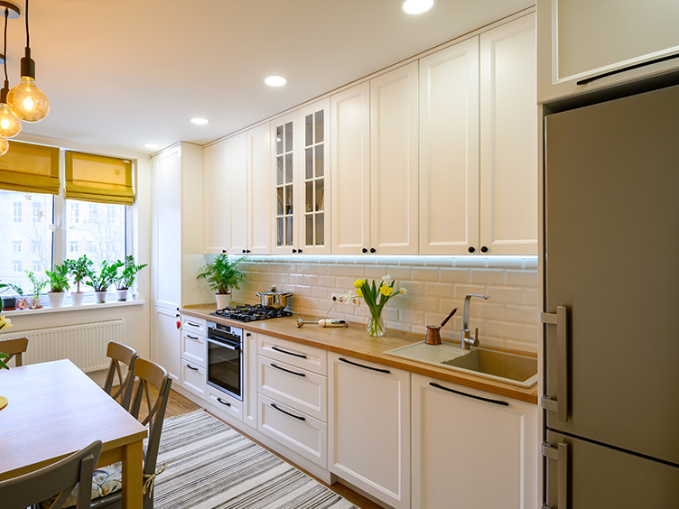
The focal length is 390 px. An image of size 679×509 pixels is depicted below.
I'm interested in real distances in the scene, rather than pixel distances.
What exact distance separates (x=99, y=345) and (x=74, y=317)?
0.39 meters

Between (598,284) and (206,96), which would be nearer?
(598,284)

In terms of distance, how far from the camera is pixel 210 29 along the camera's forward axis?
6.39 feet

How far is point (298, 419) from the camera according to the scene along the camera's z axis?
258cm

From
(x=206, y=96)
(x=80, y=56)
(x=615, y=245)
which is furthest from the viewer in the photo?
(x=206, y=96)

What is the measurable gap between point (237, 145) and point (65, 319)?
249 centimetres

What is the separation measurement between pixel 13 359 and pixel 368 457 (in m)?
3.56

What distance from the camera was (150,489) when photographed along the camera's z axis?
1.58 meters

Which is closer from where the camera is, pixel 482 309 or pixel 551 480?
pixel 551 480

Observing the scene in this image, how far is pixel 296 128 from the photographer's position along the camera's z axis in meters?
3.06

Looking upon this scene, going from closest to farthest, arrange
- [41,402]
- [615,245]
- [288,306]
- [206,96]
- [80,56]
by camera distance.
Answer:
[615,245]
[41,402]
[80,56]
[206,96]
[288,306]

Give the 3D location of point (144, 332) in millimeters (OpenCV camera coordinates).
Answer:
(-2266, 902, 4392)

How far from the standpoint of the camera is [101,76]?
7.87 ft

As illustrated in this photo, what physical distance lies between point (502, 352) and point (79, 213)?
168 inches

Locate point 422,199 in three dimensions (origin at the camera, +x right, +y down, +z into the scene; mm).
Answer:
(463, -311, 2282)

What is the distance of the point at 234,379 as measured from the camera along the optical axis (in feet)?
10.3

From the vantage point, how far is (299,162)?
3.03 metres

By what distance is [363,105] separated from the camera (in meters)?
2.58

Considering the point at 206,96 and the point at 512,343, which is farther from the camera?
the point at 206,96

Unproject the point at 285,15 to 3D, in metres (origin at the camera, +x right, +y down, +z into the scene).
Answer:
(-0.26, -1.14, 1.86)

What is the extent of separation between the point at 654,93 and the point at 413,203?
1.18m

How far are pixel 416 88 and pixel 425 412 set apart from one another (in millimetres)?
1757

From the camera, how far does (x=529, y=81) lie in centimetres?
189
